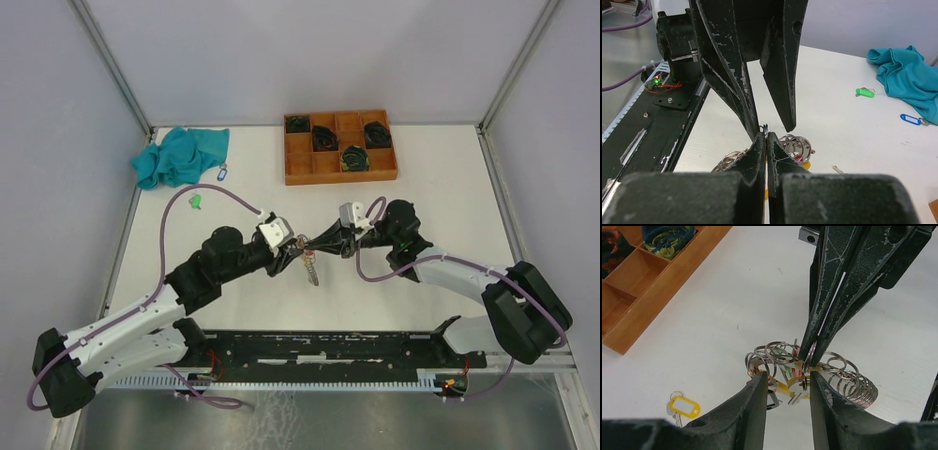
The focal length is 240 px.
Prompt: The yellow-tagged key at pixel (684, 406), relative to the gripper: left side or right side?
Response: Left, that's it.

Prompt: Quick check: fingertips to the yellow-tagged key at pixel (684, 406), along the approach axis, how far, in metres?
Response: 0.071 m in the pointing direction.

